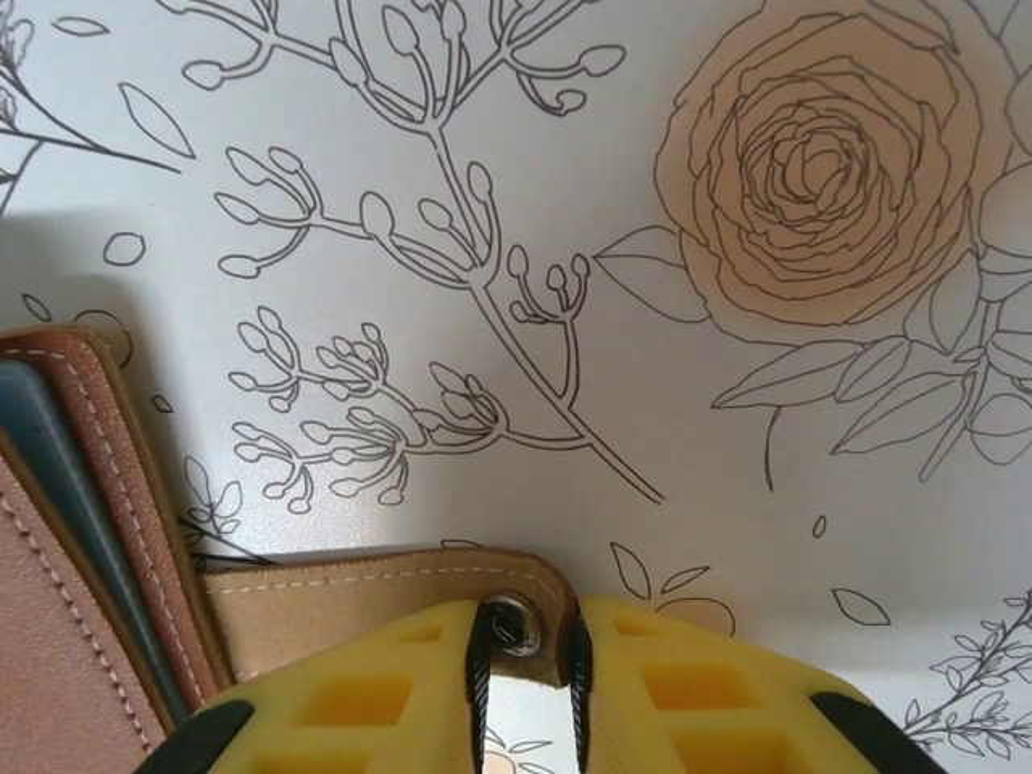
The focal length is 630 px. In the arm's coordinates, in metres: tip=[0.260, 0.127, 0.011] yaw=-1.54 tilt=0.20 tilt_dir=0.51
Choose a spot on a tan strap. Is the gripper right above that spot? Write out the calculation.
Tan strap: pixel (284, 613)
Where the gripper would land: (528, 626)
Gap right in the picture ≈ -0.038 m
Gap up in the picture ≈ 0.000 m
Picture right, in the arm's axes = (cos(yaw), sin(yaw)) = (cos(-1.54), sin(-1.54)) = (0.031, -1.000)
Picture up, in the arm's axes = (-sin(yaw), cos(yaw)) = (1.000, 0.031)
Move = gap right × picture right + gap up × picture up = -0.038 × (0.031, -1.000) + 0.000 × (1.000, 0.031) = (-0.001, 0.038) m
Goal = tip + move = (0.260, 0.127) + (-0.001, 0.038) = (0.259, 0.165) m
Distance to move = √((-0.001)² + 0.038²) = 0.038 m
Lined up (within 0.02 m)? 0.038 ≥ 0.02, so no
